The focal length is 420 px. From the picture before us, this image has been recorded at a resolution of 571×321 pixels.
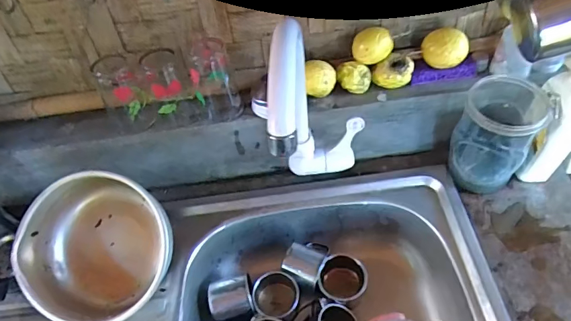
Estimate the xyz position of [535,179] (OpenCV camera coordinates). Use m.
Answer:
(0.373, 0.029, 0.623)

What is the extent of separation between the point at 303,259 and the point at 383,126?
0.241 meters

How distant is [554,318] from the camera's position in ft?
1.672

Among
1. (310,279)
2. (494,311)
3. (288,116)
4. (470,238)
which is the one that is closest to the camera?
(288,116)

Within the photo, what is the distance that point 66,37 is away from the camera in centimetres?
57.0

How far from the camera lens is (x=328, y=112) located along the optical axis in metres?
0.602

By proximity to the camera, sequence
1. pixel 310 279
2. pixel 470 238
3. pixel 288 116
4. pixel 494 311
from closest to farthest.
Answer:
pixel 288 116
pixel 494 311
pixel 470 238
pixel 310 279

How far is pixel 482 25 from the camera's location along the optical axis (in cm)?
59.8

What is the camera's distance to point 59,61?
598mm

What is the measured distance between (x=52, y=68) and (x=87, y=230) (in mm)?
240

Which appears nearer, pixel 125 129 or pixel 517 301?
pixel 517 301

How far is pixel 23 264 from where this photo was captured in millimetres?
541

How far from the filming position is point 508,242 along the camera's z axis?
57.8 centimetres

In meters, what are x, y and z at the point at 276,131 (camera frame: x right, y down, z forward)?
(-0.007, -0.022, 0.313)

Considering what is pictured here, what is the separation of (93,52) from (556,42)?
55.7cm

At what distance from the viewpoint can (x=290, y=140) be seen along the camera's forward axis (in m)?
0.317

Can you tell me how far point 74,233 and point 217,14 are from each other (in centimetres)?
36.4

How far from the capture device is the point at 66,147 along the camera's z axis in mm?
619

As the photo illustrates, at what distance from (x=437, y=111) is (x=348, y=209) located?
199 mm

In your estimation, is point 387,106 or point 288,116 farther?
point 387,106

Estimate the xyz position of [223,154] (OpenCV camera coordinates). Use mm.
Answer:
(-96, -9, 645)

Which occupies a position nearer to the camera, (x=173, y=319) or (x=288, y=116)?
(x=288, y=116)

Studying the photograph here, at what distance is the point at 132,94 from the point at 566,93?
1.832 ft
